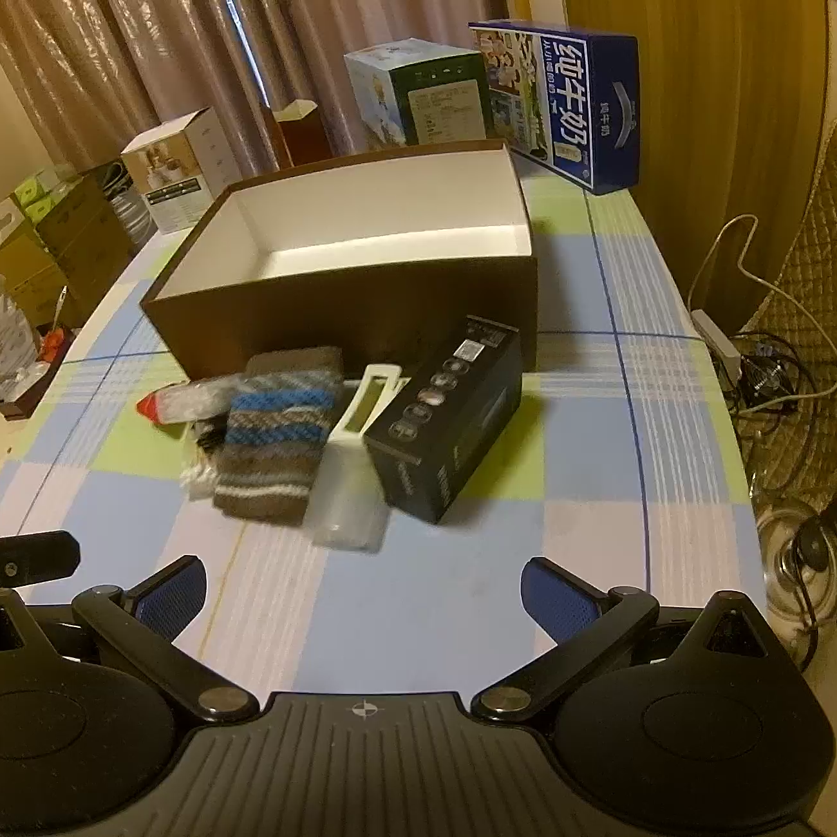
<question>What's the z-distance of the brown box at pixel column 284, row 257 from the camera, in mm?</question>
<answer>About 584 mm.</answer>
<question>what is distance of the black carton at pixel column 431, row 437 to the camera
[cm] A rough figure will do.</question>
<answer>About 28 cm.</answer>
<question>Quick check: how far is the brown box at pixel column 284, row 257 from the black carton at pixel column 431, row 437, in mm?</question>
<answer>About 415 mm.</answer>
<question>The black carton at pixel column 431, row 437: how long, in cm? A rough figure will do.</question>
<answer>About 15 cm.</answer>
